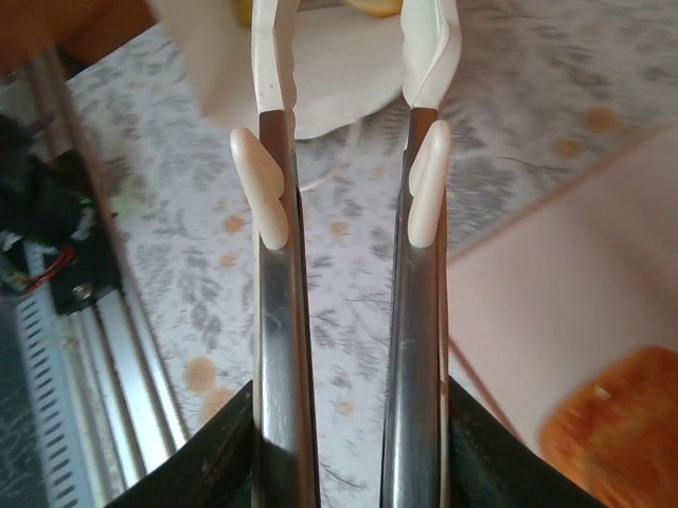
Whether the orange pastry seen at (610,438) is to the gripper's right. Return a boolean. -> true
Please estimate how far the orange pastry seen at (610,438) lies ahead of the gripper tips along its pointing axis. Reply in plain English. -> The fingertips would draw even with the orange pastry seen at (610,438) after a forward move of 93 millimetres.
